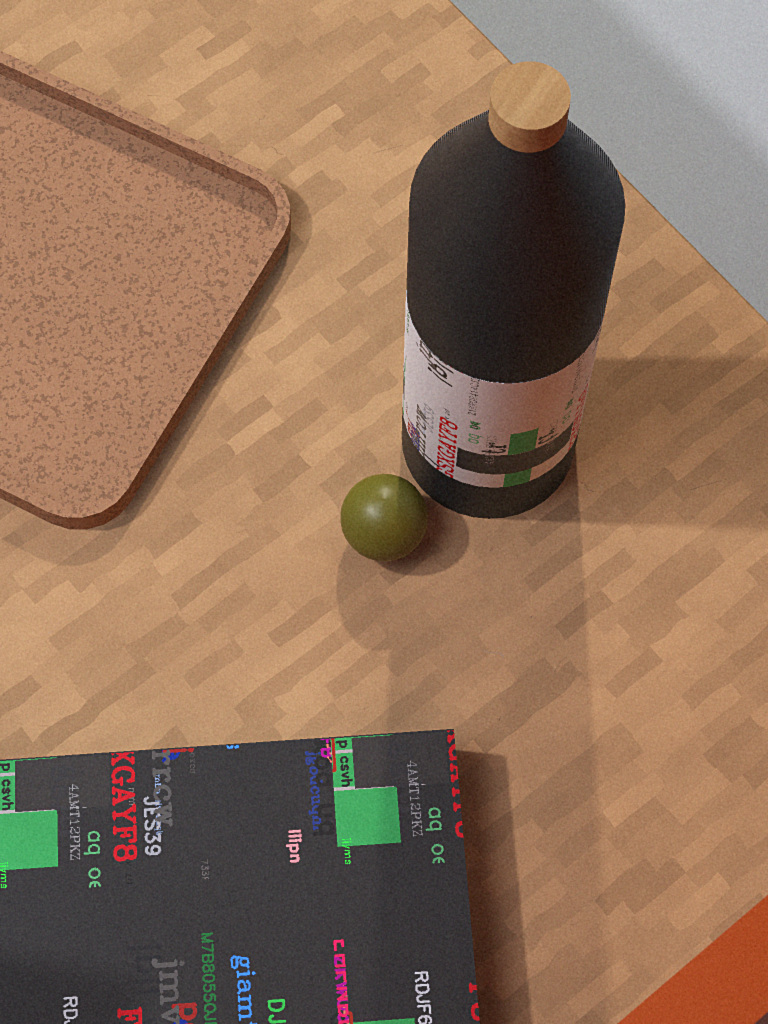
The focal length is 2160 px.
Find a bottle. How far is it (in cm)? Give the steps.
Position in the image: (506, 297)
Edges: (406, 286), (608, 293)
Size in the image = √((608 − 406)² + (293 − 286)²) = 202 px
Physical size ≈ 8.6 cm
Depth = focal length × physical size ÷ size in the image = 2160 × 8.6 ÷ 202 = 92.0 cm
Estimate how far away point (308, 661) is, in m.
1.046
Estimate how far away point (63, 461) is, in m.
1.083
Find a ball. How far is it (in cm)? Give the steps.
Position in the image: (384, 517)
Edges: (353, 486), (414, 548)
Size in the image = √((414 − 353)² + (548 − 486)²) = 87 px
Physical size ≈ 4.2 cm
Depth = focal length × physical size ÷ size in the image = 2160 × 4.2 ÷ 87 = 104.3 cm
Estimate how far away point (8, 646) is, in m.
1.048
